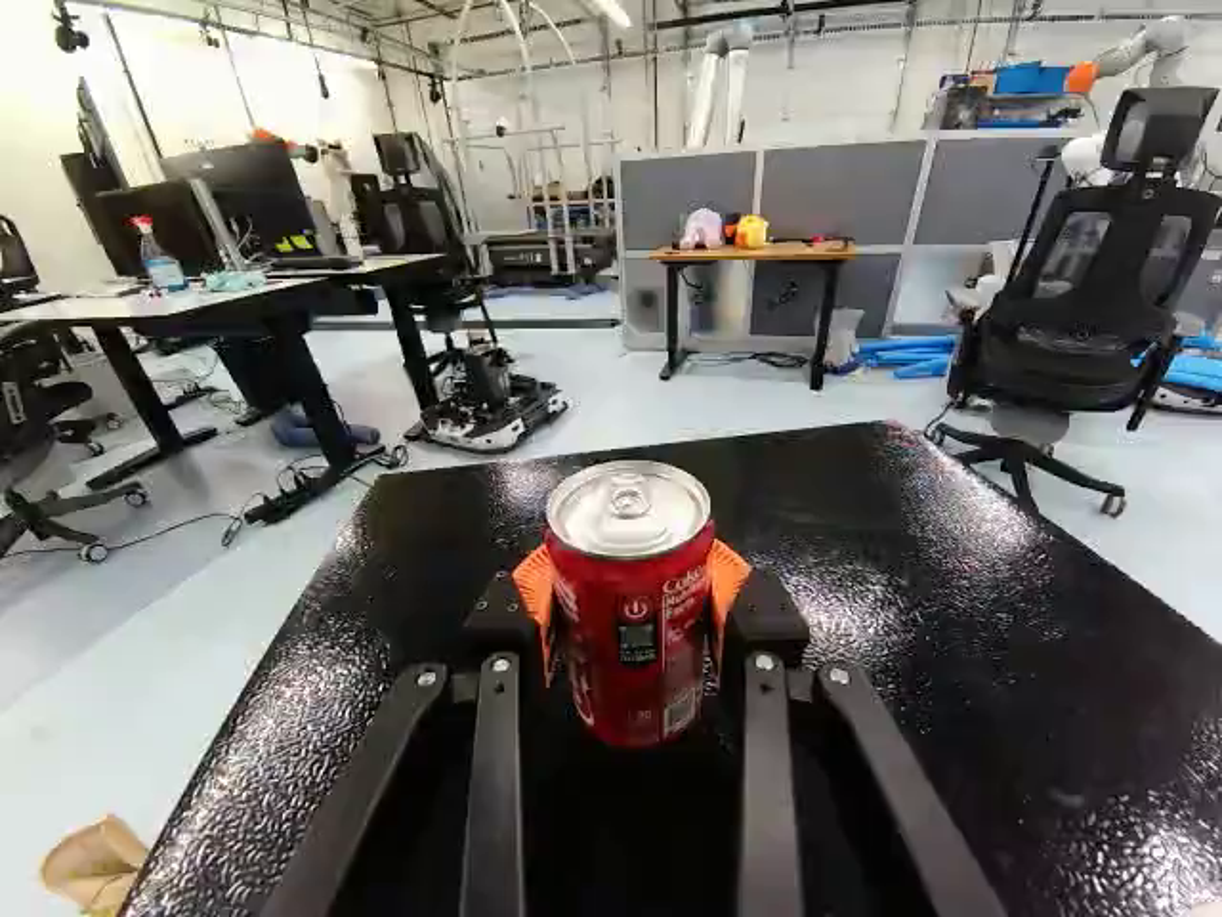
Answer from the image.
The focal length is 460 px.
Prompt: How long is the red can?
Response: 11.0 cm

